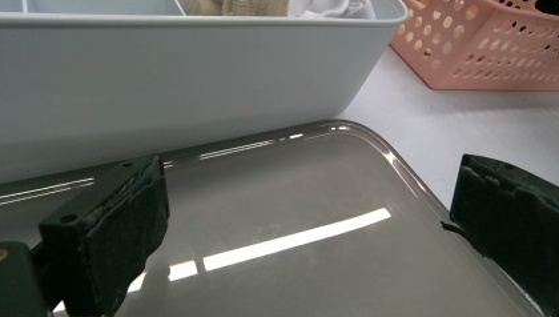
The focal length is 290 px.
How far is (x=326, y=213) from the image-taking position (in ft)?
0.505

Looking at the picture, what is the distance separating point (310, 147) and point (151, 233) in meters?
0.120

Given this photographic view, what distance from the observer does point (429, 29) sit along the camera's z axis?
0.274 metres

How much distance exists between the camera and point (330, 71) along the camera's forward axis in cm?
15.6

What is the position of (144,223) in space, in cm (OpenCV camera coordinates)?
(-3.5, 1.7, 7.5)

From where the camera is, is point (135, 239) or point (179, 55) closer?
point (135, 239)

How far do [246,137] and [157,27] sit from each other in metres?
0.084

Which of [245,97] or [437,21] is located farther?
[437,21]

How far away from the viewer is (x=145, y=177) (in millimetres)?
75

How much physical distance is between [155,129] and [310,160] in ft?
0.290

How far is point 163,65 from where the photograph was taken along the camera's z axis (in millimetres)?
106

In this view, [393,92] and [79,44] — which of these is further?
[393,92]

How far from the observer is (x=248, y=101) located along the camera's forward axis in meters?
0.145

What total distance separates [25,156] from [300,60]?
4.73 inches

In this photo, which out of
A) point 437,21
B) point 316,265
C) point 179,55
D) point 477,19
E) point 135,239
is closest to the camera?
point 135,239

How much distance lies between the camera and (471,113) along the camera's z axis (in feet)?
0.893

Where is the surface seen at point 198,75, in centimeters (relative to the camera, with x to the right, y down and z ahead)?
(-3.3, -3.4, 11.7)

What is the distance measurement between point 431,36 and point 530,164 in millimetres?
141

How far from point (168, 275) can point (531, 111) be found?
1.264 feet

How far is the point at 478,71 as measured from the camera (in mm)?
277

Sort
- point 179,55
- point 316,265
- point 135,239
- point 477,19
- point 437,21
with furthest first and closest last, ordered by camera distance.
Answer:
1. point 437,21
2. point 477,19
3. point 316,265
4. point 179,55
5. point 135,239

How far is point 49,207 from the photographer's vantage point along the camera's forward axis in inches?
4.66

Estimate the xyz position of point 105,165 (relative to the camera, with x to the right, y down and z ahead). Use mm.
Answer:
(-81, 3, 134)
